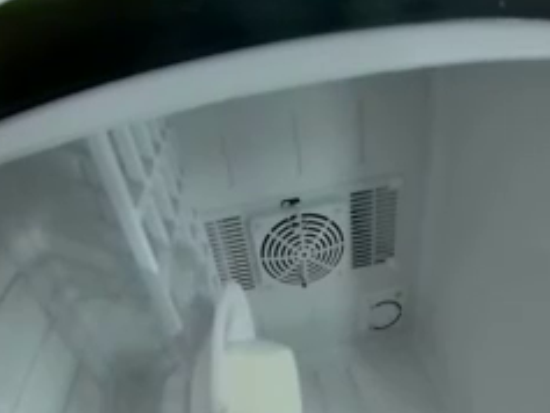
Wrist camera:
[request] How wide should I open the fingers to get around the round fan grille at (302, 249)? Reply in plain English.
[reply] The estimated width of the round fan grille at (302, 249) is 7.8cm.
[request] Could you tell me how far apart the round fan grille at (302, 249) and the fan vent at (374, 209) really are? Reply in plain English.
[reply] The estimated distance from the fan vent at (374, 209) to the round fan grille at (302, 249) is 7.8cm.
